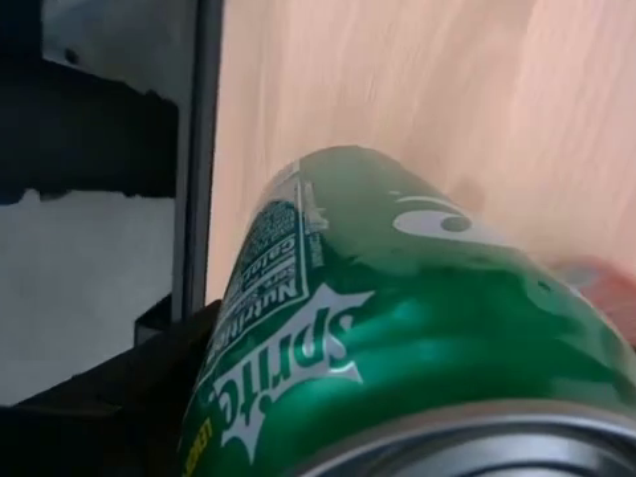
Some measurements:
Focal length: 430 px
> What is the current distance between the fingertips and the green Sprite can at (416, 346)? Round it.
Around 6 cm, I'd say.
